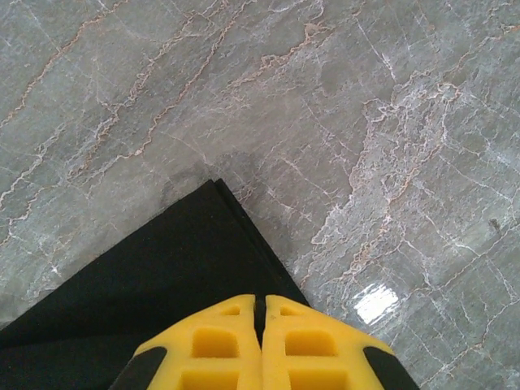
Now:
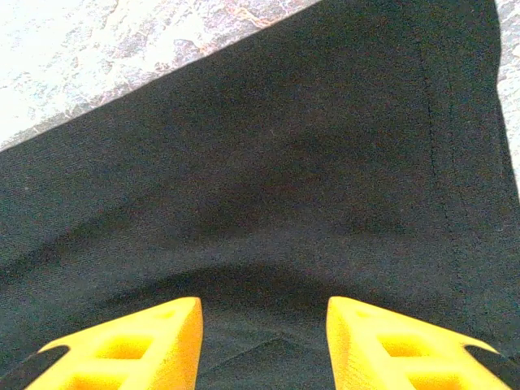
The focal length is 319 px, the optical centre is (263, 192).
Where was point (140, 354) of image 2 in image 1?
on the gripper
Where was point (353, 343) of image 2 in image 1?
on the gripper
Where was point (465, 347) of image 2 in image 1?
on the gripper
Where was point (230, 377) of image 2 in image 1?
out of view
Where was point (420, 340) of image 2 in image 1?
on the gripper
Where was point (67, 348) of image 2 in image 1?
on the gripper
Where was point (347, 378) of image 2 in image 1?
on the gripper
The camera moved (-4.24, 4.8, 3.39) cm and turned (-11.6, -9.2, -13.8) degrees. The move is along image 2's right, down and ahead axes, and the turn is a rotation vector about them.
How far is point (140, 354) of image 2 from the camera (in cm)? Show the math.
Match in image 1: it moves with the camera, so can't triangulate
Depth by eye ≈ 7.2 cm
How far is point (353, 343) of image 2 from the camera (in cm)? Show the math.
Match in image 1: it moves with the camera, so can't triangulate
Depth by eye ≈ 6.9 cm
